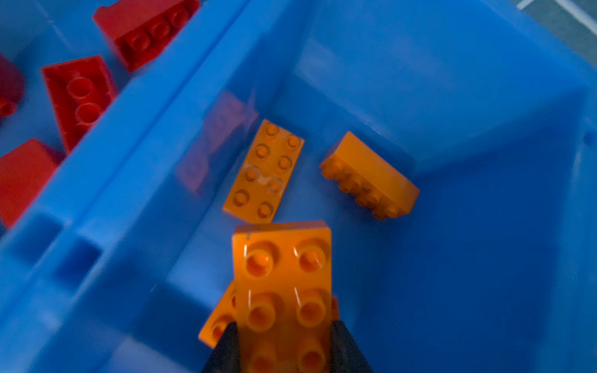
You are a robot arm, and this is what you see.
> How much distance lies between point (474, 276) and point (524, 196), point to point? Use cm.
Somewhere around 4.5cm.
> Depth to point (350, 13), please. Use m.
About 0.163m from the camera.
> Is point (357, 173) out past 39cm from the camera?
Nope.
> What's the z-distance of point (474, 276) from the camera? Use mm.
Somewhere near 142mm.
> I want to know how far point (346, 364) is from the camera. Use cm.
About 7.4cm from the camera.
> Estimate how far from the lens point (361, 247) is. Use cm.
Roughly 20.3cm from the viewpoint.
